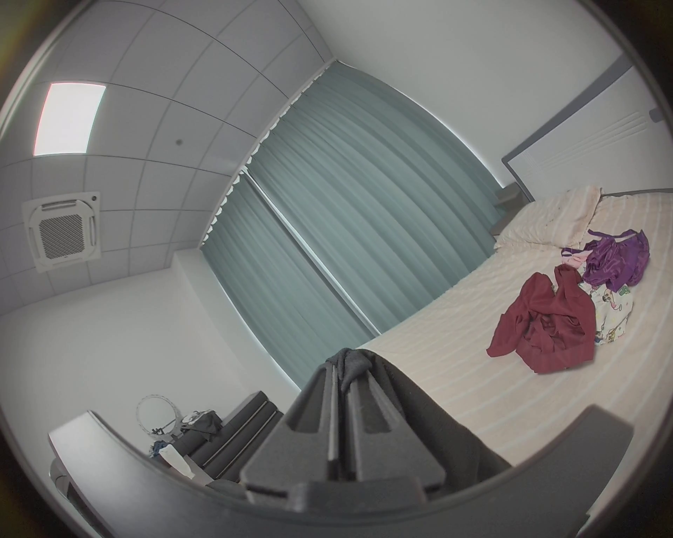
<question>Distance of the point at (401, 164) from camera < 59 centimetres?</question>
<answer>nope</answer>
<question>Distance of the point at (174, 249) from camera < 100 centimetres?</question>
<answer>nope</answer>
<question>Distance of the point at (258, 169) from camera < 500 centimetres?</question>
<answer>yep</answer>
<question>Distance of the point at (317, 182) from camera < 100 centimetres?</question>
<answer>nope</answer>
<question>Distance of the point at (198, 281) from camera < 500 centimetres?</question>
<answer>yep</answer>
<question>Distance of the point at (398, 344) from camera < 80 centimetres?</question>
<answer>nope</answer>
